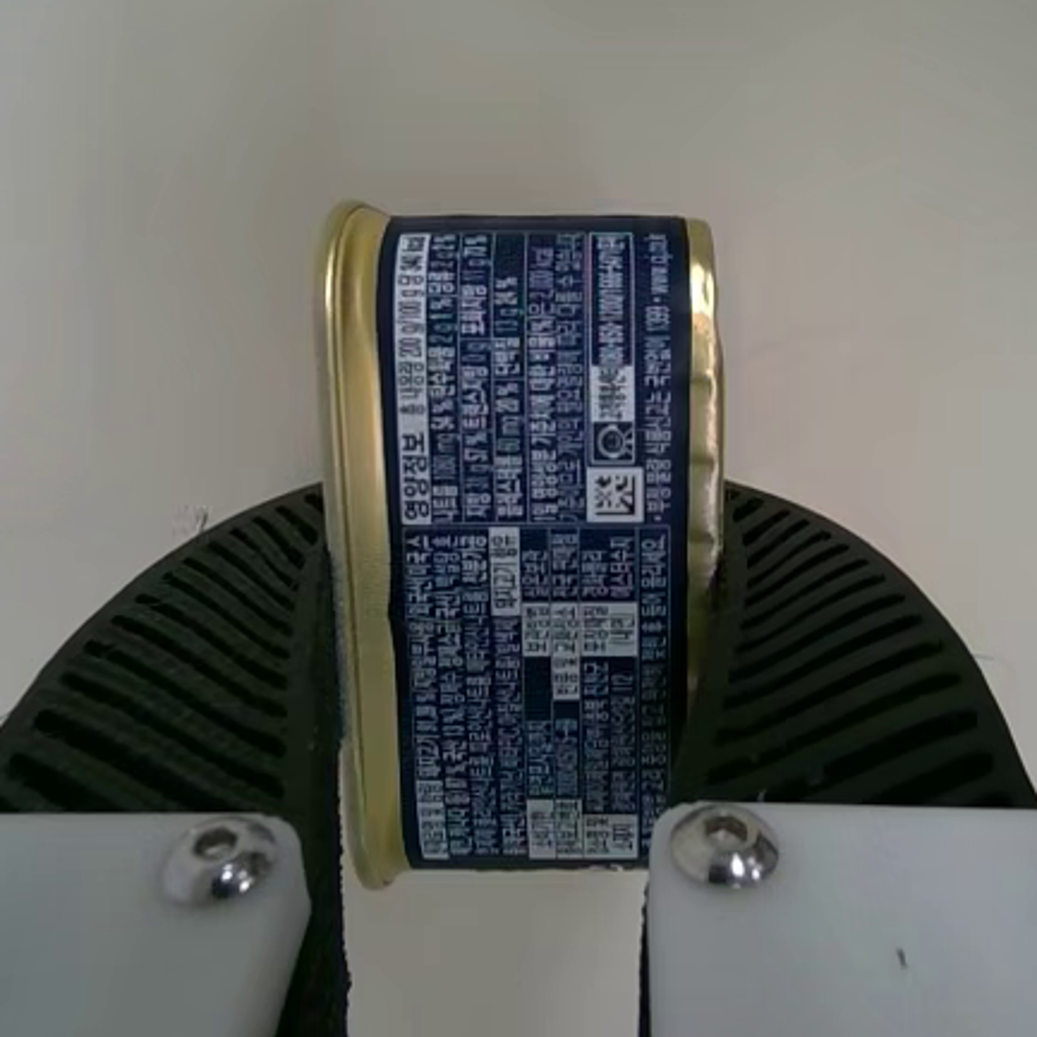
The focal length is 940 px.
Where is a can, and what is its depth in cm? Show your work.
Position in the image: (523, 367)
Edges: (515, 217), (538, 866)
Size in the image = √((538 - 515)² + (866 - 217)²) = 649 px
Actual size ≈ 8.1 cm
Depth = focal length × actual size / size in the image = 940 × 8.1 / 649 = 11.7 cm
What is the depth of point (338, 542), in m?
0.113
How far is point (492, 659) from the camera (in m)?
0.115
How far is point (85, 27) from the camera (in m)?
0.241
